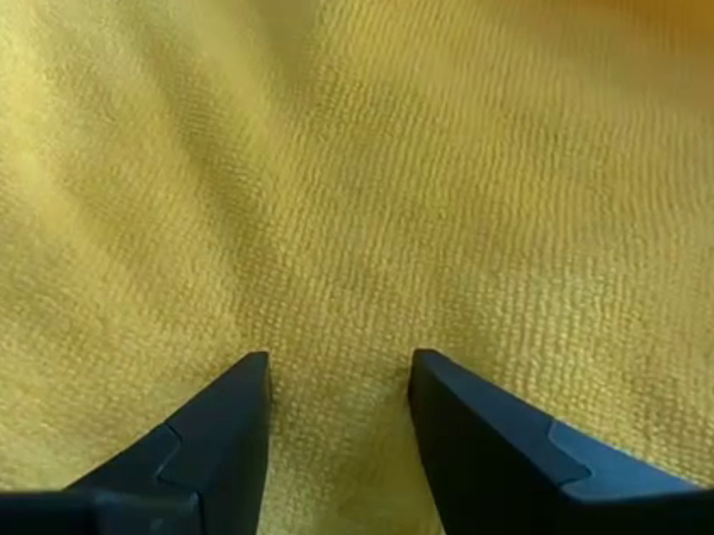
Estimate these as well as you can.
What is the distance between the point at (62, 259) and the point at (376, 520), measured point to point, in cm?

8.0cm

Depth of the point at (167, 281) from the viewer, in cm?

10.9cm

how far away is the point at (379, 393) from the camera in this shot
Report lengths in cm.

10.6cm

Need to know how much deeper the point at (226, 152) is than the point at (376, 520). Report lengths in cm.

2.0cm

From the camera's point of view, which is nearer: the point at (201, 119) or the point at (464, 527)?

the point at (464, 527)

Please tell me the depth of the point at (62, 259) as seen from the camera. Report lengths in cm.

10.7cm

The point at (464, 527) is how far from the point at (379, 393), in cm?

3.0cm

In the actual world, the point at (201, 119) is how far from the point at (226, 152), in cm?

1.1cm

